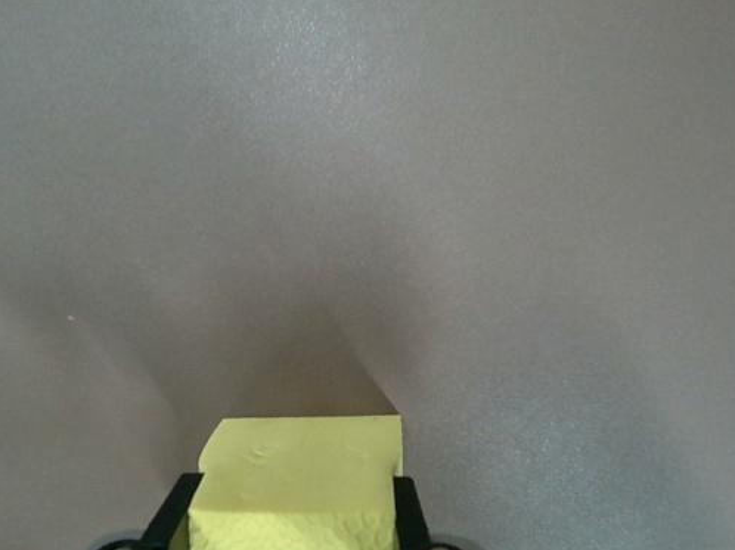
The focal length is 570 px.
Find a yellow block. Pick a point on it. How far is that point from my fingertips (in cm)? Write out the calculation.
Where the fingertips would meet: pixel (294, 526), depth: about 16.4 cm
Yellow block: pixel (291, 510), depth: about 13.2 cm
Forward = object depth - fingertip depth = 13.2 - 16.4 = -3.2 cm
Right of the fingertips: about 0.1 cm
Down from the fingertips: about -1.6 cm
Total distance = sqrt(forward^2 + right^2 + down^2) = sqrt((-3.2)^2 + 0.1^2 + (-1.6)^2) = 3.6 cm
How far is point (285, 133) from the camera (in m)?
0.17
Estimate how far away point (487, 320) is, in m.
0.18
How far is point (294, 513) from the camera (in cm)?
13.1
